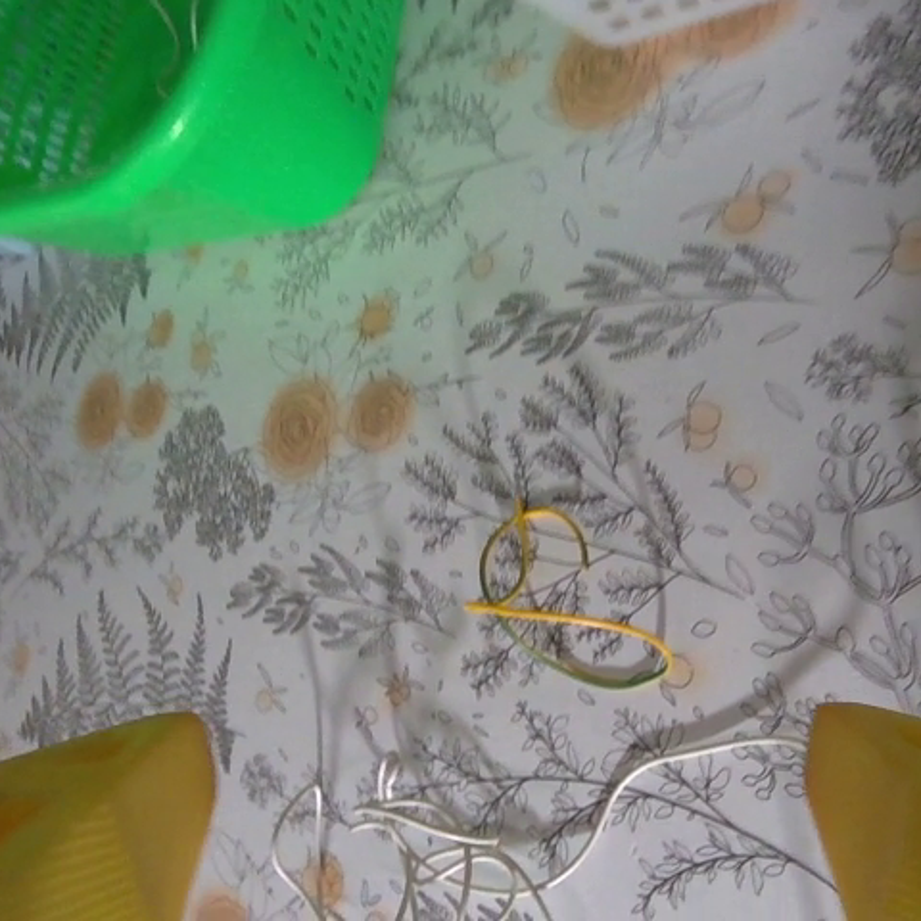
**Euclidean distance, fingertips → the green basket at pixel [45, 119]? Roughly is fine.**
About 43 cm from the green basket at pixel [45, 119].

